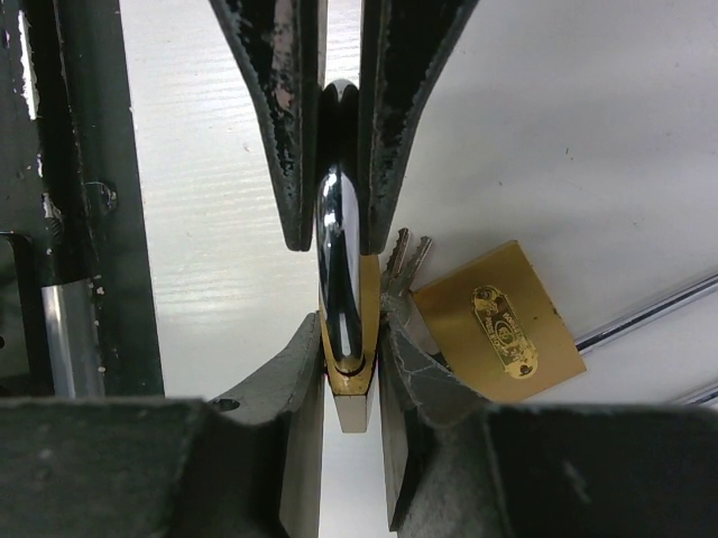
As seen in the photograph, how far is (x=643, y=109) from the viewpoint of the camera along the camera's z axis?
0.537 ft

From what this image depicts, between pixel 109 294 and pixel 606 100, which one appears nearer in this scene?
pixel 606 100

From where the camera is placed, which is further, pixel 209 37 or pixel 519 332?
pixel 209 37

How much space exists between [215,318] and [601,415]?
0.597 ft

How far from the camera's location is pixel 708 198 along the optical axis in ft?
0.535

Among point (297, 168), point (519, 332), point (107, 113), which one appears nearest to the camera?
point (297, 168)

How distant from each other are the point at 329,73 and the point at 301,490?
6.39 inches

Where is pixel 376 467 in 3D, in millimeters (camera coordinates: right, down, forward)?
(8, 87, 191)

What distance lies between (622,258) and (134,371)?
0.753ft

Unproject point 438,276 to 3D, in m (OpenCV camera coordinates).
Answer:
(0.032, 0.002, 0.180)

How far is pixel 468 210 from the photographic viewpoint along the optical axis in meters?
0.176

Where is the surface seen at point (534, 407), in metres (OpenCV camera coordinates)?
(0.014, 0.011, 0.035)

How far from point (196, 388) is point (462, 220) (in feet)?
0.459

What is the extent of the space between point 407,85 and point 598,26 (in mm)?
150

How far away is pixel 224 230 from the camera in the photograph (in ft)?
0.628

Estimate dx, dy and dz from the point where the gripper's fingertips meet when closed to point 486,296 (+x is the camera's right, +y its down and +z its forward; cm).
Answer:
(4.9, -0.7, 1.3)

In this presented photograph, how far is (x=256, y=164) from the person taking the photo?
18.7 cm

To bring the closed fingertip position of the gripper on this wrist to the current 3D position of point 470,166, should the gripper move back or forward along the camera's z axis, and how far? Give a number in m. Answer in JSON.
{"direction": "forward", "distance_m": 0.025}

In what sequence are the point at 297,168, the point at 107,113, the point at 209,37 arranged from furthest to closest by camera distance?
the point at 107,113, the point at 209,37, the point at 297,168

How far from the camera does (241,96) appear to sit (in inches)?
7.30

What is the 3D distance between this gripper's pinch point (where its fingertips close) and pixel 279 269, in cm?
5.4

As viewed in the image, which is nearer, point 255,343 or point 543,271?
point 543,271

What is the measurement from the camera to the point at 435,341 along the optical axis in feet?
0.547

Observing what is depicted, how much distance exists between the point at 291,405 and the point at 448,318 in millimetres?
103

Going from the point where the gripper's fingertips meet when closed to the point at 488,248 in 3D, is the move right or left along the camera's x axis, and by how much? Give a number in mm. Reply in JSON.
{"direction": "right", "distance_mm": 54}

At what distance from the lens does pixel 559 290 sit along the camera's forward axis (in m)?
0.173

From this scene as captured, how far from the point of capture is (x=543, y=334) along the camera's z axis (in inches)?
6.31
